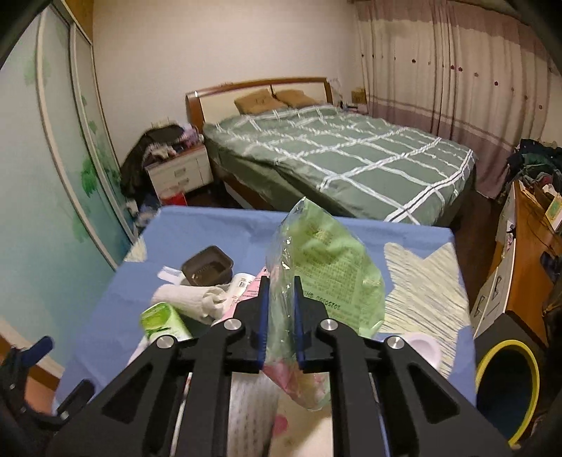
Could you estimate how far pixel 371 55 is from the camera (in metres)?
2.137

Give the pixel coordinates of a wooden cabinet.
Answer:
[527,253]

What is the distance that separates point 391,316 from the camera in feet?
0.785

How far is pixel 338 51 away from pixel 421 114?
148.5 cm

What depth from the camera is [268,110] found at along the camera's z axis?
76.33 inches

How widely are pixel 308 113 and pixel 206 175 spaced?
3.965 ft

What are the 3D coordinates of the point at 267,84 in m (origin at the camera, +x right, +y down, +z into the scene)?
(-0.141, -1.670, 2.064)

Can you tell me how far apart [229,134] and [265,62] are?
1202 millimetres

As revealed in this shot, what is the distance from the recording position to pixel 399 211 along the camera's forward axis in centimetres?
66.0

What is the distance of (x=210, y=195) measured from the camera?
201.6 centimetres

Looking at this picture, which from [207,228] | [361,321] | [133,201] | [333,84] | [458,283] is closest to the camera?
[361,321]

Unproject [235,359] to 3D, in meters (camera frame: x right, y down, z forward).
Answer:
(-0.015, 0.044, 0.064)

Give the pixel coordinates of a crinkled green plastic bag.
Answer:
(326, 266)

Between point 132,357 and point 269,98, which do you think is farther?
point 269,98

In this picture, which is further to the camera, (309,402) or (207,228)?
(207,228)

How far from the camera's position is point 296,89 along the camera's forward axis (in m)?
2.265

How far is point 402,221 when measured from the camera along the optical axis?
0.624 m

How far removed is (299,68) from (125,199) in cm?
250.1

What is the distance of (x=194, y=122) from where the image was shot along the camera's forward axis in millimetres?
1871
